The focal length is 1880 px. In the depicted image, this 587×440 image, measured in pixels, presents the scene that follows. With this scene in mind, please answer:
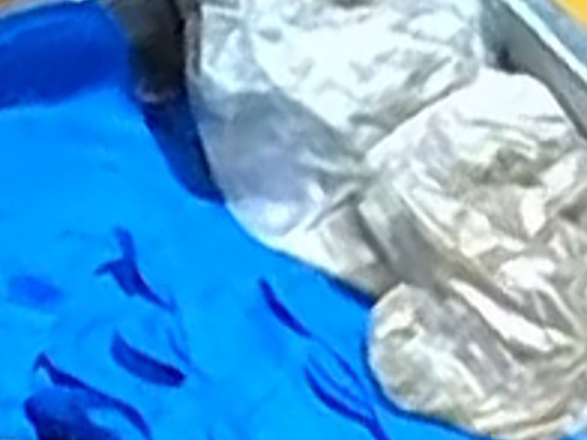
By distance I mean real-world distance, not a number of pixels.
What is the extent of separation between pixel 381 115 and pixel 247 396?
0.101m

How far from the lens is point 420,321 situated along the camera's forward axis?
461 mm

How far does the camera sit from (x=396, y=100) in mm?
502

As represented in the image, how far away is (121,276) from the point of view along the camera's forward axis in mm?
452

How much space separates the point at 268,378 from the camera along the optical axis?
17.33 inches

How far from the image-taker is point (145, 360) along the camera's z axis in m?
0.432

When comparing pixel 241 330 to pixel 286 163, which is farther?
pixel 286 163

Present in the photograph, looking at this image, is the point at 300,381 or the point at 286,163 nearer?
the point at 300,381

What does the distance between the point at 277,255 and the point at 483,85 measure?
8.0 cm

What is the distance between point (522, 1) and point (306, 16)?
0.213ft

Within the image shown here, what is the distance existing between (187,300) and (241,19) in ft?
0.304

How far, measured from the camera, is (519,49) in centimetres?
52.6

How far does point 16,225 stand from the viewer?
47.4 centimetres

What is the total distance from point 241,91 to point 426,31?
2.23 inches

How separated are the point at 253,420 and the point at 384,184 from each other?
0.084 m

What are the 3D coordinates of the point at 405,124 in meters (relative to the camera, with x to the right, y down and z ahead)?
(0.030, -0.025, 0.499)

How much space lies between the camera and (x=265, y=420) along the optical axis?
0.430m

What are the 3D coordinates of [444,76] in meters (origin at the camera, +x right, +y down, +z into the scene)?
(0.041, -0.039, 0.513)

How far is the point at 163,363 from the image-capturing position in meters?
0.432

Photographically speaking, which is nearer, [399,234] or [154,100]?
[399,234]

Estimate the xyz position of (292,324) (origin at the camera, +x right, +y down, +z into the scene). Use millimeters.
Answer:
(0, 25, 458)
